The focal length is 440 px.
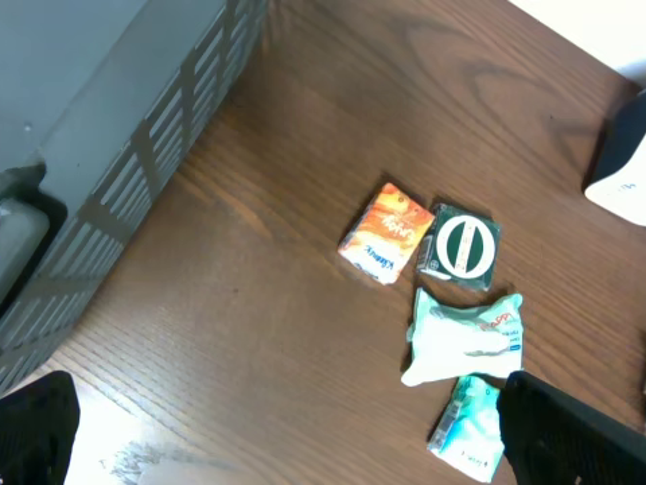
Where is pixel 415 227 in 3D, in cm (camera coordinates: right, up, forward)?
(7.8, 1.3, 38.4)

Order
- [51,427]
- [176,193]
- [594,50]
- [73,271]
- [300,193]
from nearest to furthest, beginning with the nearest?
[51,427] < [73,271] < [176,193] < [300,193] < [594,50]

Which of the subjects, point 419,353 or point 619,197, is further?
point 619,197

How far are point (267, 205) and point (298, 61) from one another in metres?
0.142

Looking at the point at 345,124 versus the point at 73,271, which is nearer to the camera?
the point at 73,271

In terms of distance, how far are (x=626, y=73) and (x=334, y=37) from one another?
1.064 feet

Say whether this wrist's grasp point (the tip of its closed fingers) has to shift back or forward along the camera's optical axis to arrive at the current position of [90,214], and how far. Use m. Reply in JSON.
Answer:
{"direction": "forward", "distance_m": 0.076}

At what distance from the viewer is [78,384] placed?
327 millimetres

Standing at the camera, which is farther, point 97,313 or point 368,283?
point 368,283

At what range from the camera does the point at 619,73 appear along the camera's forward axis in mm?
500

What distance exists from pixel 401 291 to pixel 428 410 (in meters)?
0.108

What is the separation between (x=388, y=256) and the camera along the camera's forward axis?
37.4 cm

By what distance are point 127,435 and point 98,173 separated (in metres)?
0.302

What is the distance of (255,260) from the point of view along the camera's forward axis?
0.375m

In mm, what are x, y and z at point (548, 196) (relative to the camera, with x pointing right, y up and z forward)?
(225, 47, 459)

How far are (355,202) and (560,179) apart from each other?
0.221 m

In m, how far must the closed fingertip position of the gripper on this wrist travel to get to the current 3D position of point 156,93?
0.081

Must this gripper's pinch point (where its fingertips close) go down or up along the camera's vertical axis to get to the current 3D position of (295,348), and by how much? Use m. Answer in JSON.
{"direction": "down", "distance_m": 0.057}

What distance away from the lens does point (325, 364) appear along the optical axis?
1.245 ft

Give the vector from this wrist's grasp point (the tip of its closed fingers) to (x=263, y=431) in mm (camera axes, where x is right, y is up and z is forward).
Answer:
(-41, -123, 264)

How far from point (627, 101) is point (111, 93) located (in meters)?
0.561

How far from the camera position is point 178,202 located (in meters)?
0.365

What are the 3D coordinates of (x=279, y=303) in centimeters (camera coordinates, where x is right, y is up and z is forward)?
(-3.9, -5.3, 37.6)

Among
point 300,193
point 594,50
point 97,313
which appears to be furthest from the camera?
point 594,50

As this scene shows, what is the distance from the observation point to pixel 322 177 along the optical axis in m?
0.400

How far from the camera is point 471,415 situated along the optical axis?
376mm

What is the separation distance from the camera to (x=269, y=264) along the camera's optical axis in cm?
37.8
